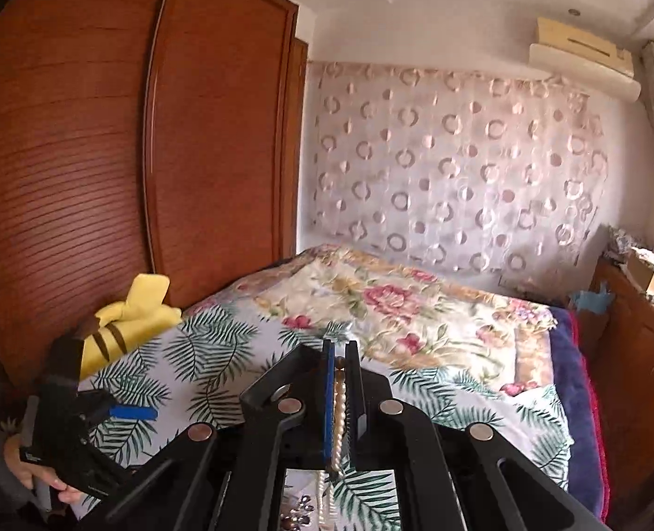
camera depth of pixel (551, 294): 161.6 cm
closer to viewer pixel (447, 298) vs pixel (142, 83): Pixel (142, 83)
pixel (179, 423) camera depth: 29.6 cm
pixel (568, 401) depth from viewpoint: 58.2 cm
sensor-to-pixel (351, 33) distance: 178.4 cm
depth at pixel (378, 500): 22.0 cm
